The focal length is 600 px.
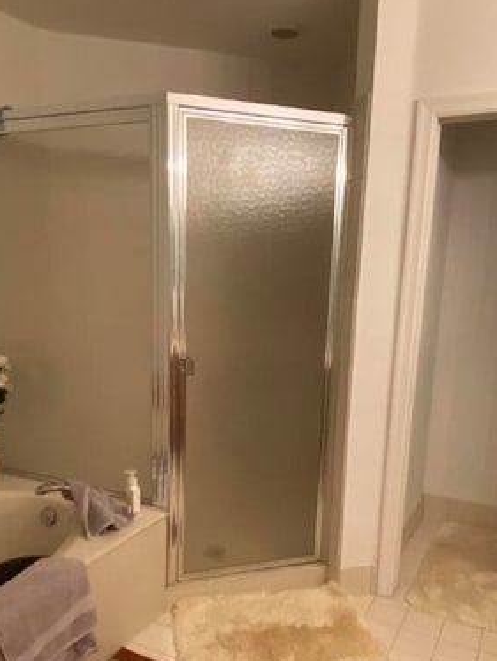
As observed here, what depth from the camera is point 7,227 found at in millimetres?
2648

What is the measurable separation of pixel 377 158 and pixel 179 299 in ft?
2.94

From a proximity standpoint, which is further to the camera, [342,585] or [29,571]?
[342,585]

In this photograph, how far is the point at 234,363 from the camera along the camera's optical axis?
2452 mm

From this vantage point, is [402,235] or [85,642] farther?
[402,235]

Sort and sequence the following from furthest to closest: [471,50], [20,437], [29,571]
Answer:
[20,437] > [471,50] > [29,571]

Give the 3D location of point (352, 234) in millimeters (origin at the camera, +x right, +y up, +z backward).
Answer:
(407, 354, -2415)

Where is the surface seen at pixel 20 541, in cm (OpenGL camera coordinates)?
(-95, -90, -242)

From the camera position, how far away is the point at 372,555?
8.18ft

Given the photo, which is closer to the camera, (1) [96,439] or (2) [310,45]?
(1) [96,439]

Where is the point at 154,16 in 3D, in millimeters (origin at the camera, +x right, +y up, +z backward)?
(-403, 1318, -2779)

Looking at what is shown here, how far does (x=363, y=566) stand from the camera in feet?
8.15

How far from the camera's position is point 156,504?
2352 millimetres

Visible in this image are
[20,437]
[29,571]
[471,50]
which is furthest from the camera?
[20,437]

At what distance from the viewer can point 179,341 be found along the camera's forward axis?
7.68 feet

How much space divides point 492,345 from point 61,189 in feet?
7.23

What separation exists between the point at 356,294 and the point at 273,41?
4.67ft

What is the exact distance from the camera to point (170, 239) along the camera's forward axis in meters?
2.31

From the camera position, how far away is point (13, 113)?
257cm

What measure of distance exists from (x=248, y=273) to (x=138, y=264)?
0.43 m

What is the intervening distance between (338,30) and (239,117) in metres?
0.85

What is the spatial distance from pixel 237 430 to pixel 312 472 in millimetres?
383

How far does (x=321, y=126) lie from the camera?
95.6 inches
